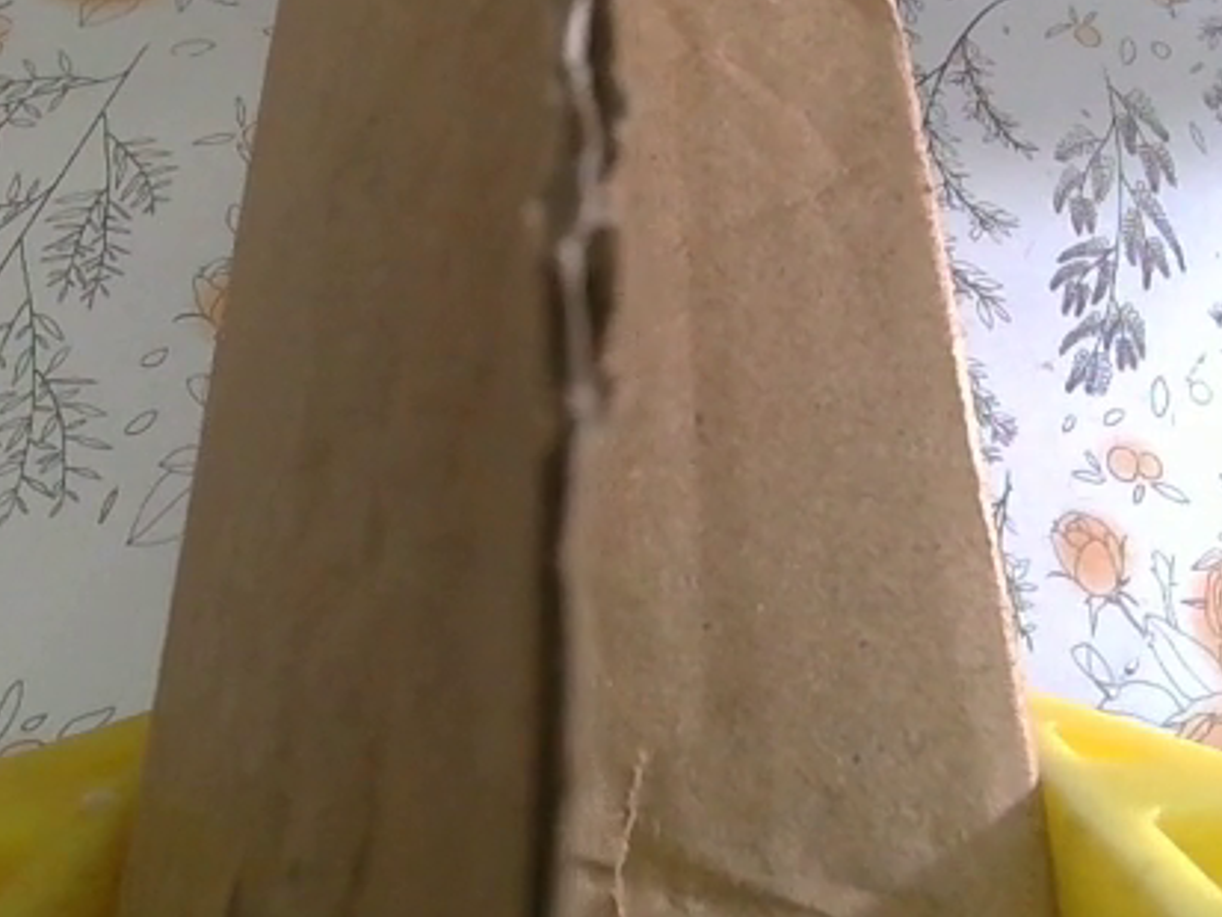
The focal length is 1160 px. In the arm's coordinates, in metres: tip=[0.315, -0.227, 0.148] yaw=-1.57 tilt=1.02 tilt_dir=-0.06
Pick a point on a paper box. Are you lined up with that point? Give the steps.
Paper box: at (587, 702)
Spot straight below the gripper: (597, 754)
Gap right in the image ≈ -0.002 m
Gap up in the image ≈ -0.002 m
Image right, in the arm's axes = (cos(yaw), sin(yaw)) = (cos(-1.57), sin(-1.57)) = (0.001, -1.000)
Image up, in the arm's axes = (-sin(yaw), cos(yaw)) = (1.000, 0.001)
Move = gap right × image right + gap up × image up = -0.002 × (0.001, -1.000) + (-0.002) × (1.000, 0.001) = (-0.002, 0.002) m
New position = tip + move = (0.315, -0.227) + (-0.002, 0.002) = (0.313, -0.225) m
Length of the move = √((-0.002)² + 0.002²) = 0.003 m
Lined up (within 0.02 m)? 0.003 < 0.02, so yes
